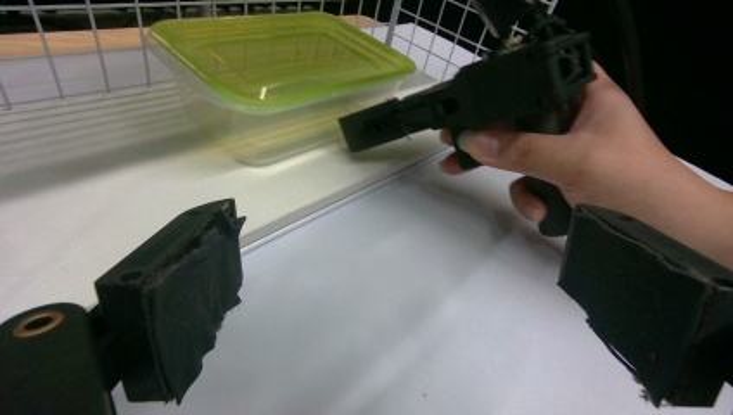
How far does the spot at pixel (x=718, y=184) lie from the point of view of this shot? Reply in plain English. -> In this image, the depth of the spot at pixel (x=718, y=184) is roughly 397mm.
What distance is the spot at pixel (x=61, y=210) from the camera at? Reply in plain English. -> The camera sees the spot at pixel (x=61, y=210) at a depth of 173mm.
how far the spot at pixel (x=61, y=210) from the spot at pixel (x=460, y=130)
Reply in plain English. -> The spot at pixel (x=61, y=210) and the spot at pixel (x=460, y=130) are 201mm apart.
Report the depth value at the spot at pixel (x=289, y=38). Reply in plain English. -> By my estimate, the spot at pixel (x=289, y=38) is 308mm from the camera.
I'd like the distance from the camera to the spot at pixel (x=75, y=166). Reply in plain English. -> The range from the camera to the spot at pixel (x=75, y=166) is 195mm.
